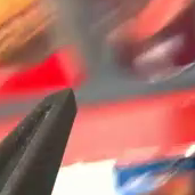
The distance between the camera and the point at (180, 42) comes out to 216mm.
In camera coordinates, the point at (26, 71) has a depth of 242mm.
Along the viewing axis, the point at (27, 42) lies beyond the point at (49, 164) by 120mm.
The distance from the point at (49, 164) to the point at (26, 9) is 128mm.
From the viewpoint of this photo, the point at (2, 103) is 255mm away.
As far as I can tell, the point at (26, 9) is 217mm from the camera.
